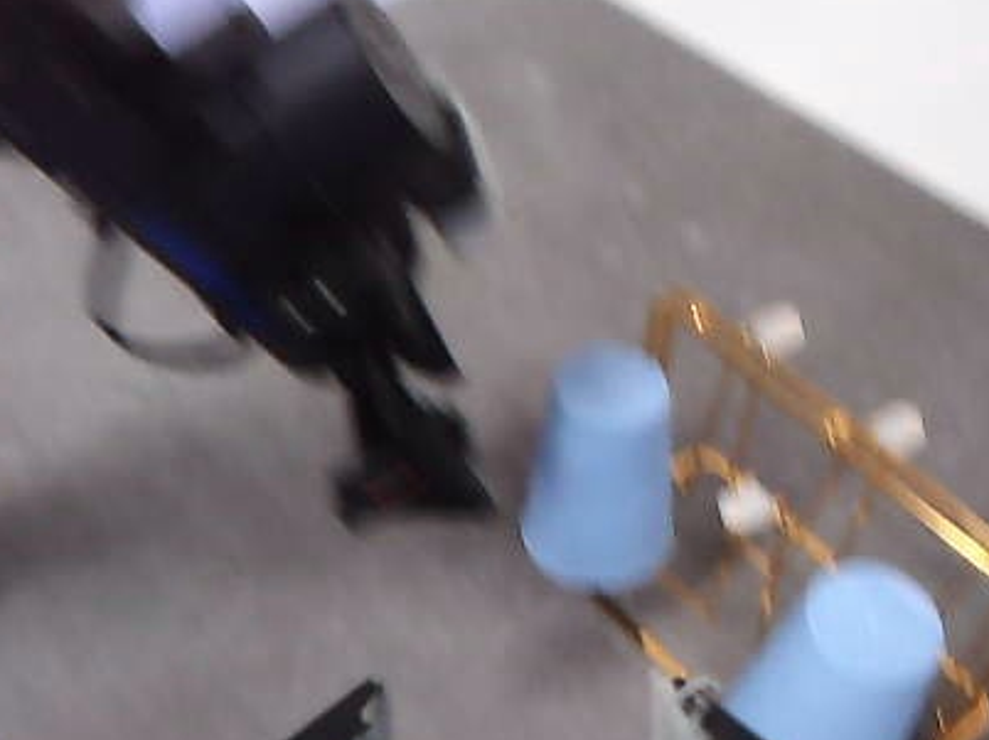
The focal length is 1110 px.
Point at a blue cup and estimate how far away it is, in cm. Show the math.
Location: (599, 510)
Edges: (535, 467), (667, 467)
Span in pixels = 667 - 535 = 132 px
Real span ≈ 6.3 cm
Distance from the camera = focal length · real span / span in pixels = 1110 · 6.3 / 132 = 53.0 cm
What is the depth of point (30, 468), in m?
0.655
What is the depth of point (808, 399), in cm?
50.7
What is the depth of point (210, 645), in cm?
59.1
